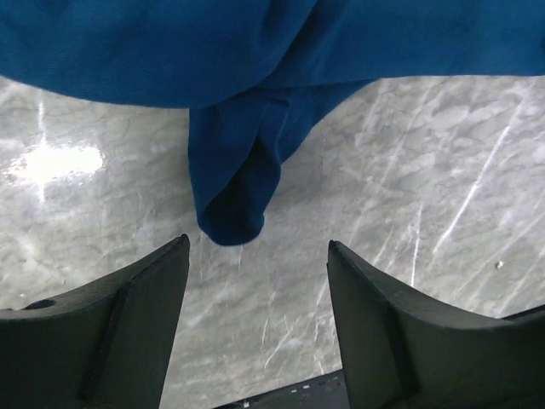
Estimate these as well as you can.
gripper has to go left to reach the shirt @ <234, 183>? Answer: Yes
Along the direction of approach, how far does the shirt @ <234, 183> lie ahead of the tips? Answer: ~3.5 cm
